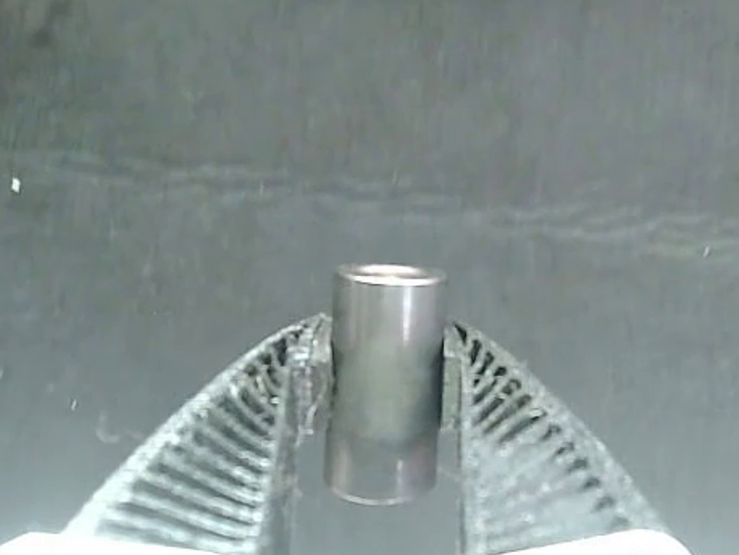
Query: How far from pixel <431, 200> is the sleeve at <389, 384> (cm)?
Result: Roughly 16.6 centimetres.
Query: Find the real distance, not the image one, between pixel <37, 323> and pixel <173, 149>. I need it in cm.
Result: The distance is about 7.9 centimetres.
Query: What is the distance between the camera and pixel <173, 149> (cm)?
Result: Somewhere near 27.7 centimetres.
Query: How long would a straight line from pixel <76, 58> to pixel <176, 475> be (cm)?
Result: Straight line: 22.4 centimetres.
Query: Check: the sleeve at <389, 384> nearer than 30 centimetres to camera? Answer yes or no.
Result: Yes
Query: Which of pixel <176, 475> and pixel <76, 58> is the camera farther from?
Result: It's pixel <76, 58>.
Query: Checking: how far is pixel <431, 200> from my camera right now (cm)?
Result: About 28.3 centimetres.
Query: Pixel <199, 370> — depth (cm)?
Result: It's roughly 27.8 centimetres from the lens.
